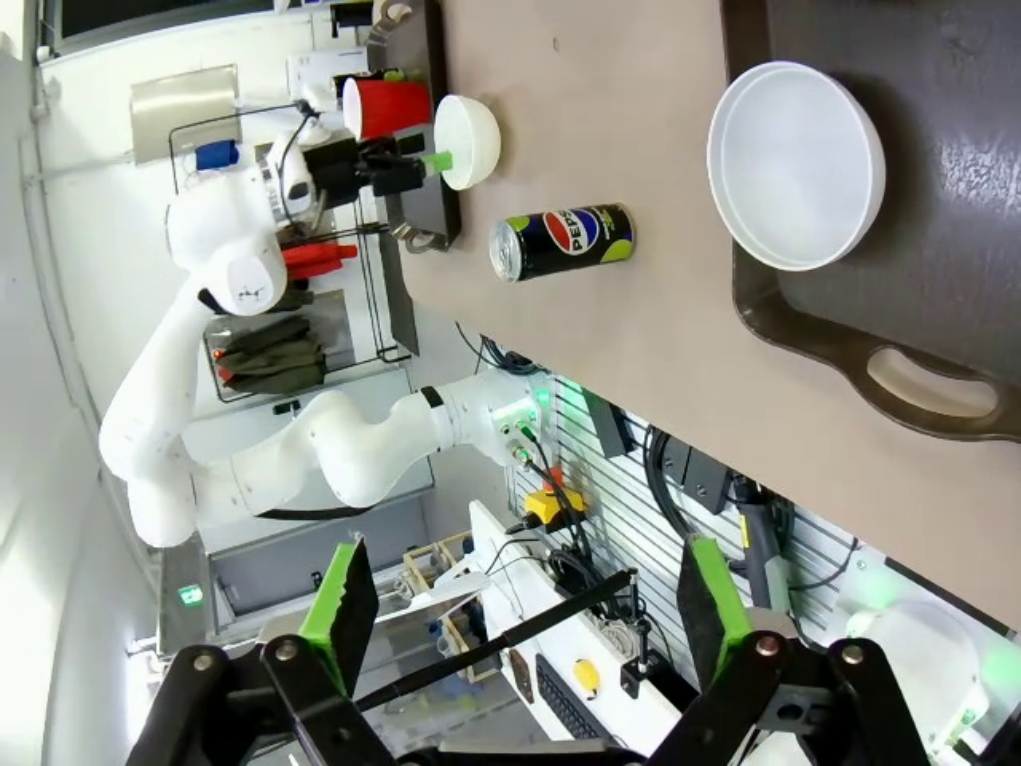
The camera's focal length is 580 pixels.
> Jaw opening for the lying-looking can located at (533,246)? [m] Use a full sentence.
To grasp the lying-looking can located at (533,246), the gripper must open about 0.049 meters.
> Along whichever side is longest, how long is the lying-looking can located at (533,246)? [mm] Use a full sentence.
Tip to tip, the lying-looking can located at (533,246) measures about 124 millimeters.
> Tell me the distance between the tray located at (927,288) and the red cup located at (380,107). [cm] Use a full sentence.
The tray located at (927,288) and the red cup located at (380,107) sit about 70.1 centimeters from each other.
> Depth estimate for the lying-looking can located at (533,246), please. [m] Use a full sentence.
Measured from the camera, the lying-looking can located at (533,246) is 0.438 meters away.
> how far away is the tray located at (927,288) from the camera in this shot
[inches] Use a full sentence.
From the lens, the tray located at (927,288) is about 10.2 inches away.
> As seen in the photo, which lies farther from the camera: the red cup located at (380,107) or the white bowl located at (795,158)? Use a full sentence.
Of the pair the red cup located at (380,107) and the white bowl located at (795,158), the one farther out is the red cup.
